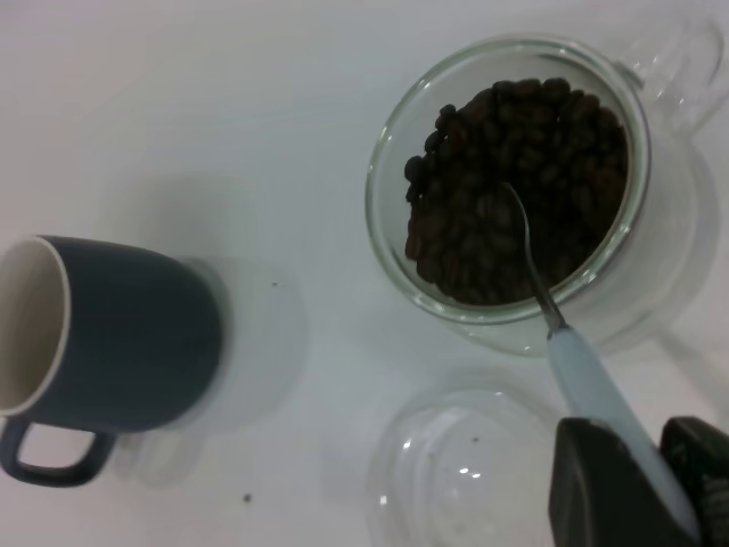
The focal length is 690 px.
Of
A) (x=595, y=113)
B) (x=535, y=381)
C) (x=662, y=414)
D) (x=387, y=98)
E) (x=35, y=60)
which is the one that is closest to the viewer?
(x=595, y=113)

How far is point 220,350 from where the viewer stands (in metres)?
0.355

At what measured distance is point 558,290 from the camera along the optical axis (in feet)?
0.613

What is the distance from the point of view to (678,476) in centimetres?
12.0

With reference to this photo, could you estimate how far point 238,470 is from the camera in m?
0.336

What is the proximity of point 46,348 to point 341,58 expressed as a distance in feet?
0.658

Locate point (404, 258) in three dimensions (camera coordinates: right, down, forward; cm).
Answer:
(1.5, -0.7, 22.0)

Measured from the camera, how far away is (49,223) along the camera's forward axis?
1.510 feet

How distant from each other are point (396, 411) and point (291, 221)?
4.40 inches

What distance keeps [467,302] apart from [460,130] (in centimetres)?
6.0

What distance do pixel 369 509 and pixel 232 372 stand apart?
0.101 metres

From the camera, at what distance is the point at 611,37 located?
0.272 metres

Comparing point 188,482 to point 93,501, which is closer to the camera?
point 188,482

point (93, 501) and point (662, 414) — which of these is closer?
point (662, 414)

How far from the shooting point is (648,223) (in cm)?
25.0

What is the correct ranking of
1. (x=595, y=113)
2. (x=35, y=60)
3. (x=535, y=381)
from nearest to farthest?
(x=595, y=113)
(x=535, y=381)
(x=35, y=60)

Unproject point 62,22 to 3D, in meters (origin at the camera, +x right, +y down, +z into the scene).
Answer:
(-0.211, -0.184, 0.499)

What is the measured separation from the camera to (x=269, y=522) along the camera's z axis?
320 millimetres

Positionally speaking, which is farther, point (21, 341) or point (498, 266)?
point (21, 341)

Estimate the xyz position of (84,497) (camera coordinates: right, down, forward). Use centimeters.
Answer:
(-15.4, 12.3, 39.4)

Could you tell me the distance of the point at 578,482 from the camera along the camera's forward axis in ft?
0.345

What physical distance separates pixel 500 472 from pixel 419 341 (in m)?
0.062

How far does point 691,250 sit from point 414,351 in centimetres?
11.3
